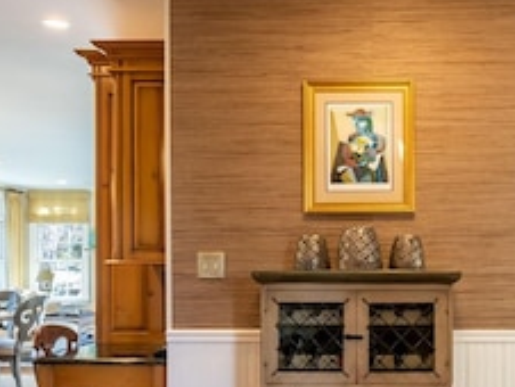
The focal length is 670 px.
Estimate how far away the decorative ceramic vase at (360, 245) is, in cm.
279.9
